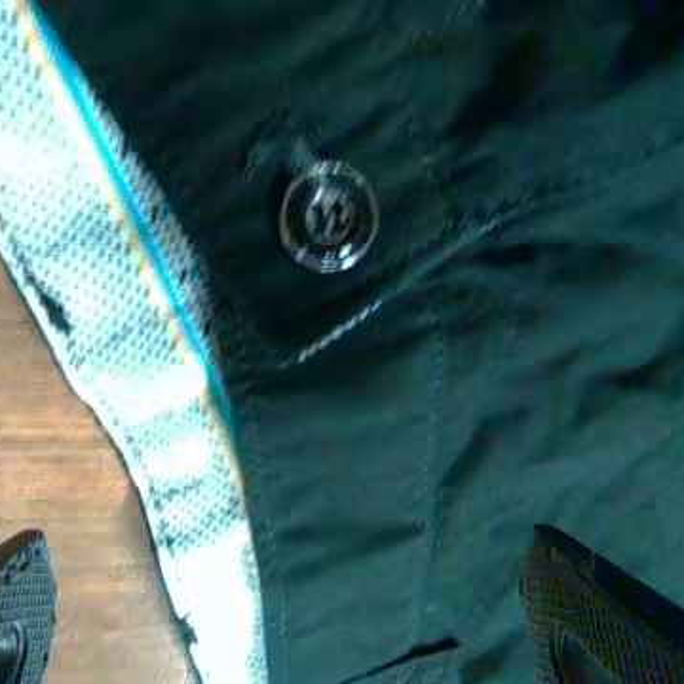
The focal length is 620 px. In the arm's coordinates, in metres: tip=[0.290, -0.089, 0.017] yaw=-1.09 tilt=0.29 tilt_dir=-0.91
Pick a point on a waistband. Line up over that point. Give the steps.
Waistband: at (130, 325)
Spot straight below the gripper: (253, 474)
Error right in the picture ≈ -0.019 m
Error up in the picture ≈ 0.030 m
Picture right, in the arm's axes = (cos(yaw), sin(yaw)) = (cos(-1.09), sin(-1.09)) = (0.462, -0.887)
Picture up, in the arm's axes = (-sin(yaw), cos(yaw)) = (0.887, 0.462)
Move = error right · picture right + error up · picture up = -0.019 · (0.462, -0.887) + 0.030 · (0.887, 0.462) = (0.018, 0.031) m
Target = tip + move = (0.290, -0.089) + (0.018, 0.031) = (0.308, -0.058) m
Length of the move = √(0.018² + 0.031²) = 0.036 m
Lined up before the move (within 0.02 m)? 0.036 ≥ 0.02, so no
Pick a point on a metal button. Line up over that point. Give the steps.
Metal button: at (329, 209)
Spot straight below the gripper: (253, 474)
Error right in the picture ≈ 0.014 m
Error up in the picture ≈ 0.049 m
Picture right, in the arm's axes = (cos(yaw), sin(yaw)) = (cos(-1.09), sin(-1.09)) = (0.462, -0.887)
Picture up, in the arm's axes = (-sin(yaw), cos(yaw)) = (0.887, 0.462)
Move = error right · picture right + error up · picture up = 0.014 · (0.462, -0.887) + 0.049 · (0.887, 0.462) = (0.050, 0.010) m
Target = tip + move = (0.290, -0.089) + (0.050, 0.010) = (0.340, -0.079) m
Length of the move = √(0.050² + 0.010²) = 0.051 m
Lined up before the move (within 0.02 m)? 0.051 ≥ 0.02, so no
